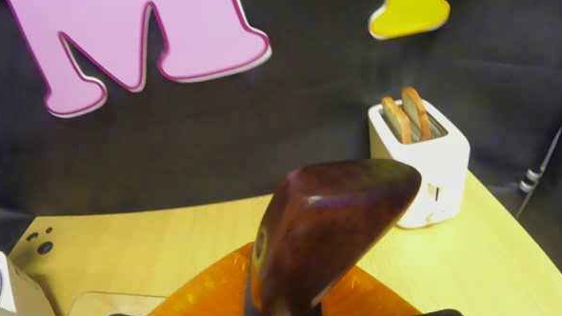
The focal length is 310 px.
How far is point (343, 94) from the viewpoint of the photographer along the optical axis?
47.8 cm

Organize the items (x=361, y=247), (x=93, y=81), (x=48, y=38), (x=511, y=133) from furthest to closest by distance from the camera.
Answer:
(x=511, y=133)
(x=93, y=81)
(x=48, y=38)
(x=361, y=247)

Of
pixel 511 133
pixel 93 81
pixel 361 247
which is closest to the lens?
pixel 361 247

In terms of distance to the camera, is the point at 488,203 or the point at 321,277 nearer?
the point at 321,277

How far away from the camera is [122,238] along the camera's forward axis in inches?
22.29

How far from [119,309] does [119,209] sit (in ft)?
1.04

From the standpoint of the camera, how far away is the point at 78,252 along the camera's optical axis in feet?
1.75

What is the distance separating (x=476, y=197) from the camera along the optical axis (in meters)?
0.48

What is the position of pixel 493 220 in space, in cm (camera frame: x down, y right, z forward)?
(13.5, 35.7, 42.2)

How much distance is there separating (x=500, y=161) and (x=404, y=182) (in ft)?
2.27

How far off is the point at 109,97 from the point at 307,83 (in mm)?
294

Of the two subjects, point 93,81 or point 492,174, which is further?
point 492,174

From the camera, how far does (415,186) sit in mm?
81

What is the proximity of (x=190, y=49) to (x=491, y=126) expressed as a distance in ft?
1.97

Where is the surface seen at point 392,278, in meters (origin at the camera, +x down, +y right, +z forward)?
(0.204, 0.161, 0.398)

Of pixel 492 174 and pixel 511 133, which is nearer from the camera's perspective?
pixel 511 133

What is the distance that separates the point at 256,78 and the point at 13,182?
1.960 ft

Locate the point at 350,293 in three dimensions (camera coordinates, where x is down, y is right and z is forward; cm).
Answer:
(5.7, 2.5, 10.1)

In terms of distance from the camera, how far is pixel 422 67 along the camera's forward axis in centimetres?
47.2

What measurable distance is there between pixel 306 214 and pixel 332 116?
45.3 centimetres

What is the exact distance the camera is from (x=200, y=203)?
61.2cm

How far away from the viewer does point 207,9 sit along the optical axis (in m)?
0.32

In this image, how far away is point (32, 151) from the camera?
430 millimetres
